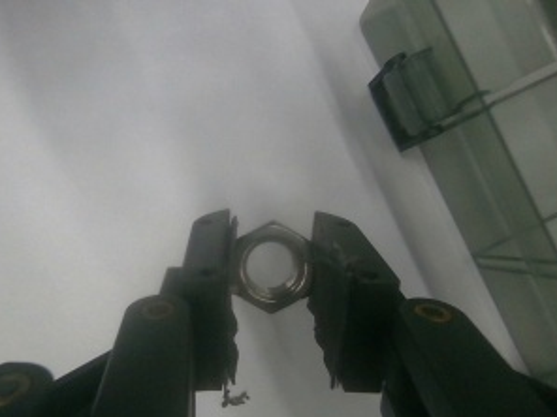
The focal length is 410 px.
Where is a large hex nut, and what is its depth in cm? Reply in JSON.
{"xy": [271, 297], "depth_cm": 8.9}
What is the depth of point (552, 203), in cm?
14.5
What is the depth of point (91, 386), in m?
0.06
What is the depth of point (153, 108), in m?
0.15
